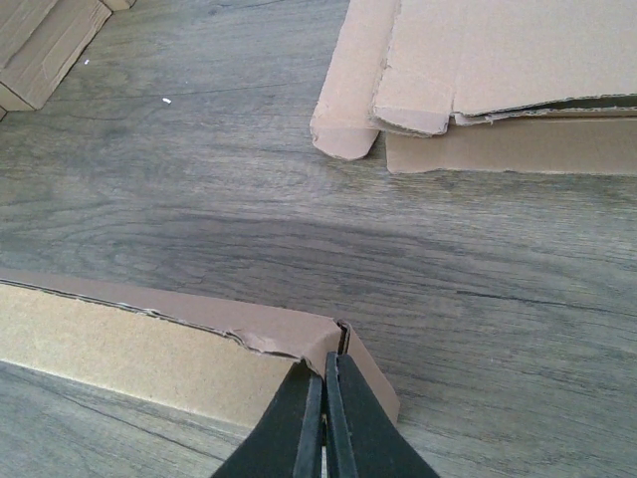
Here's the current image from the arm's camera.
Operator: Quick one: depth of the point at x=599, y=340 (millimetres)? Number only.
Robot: 198
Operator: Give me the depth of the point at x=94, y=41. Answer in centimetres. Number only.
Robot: 51.3
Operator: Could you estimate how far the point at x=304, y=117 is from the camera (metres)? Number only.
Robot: 0.334
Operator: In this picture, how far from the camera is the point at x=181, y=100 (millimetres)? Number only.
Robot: 396
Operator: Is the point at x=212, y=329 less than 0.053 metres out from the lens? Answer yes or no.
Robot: no
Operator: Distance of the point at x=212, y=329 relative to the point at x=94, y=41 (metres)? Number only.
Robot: 0.566
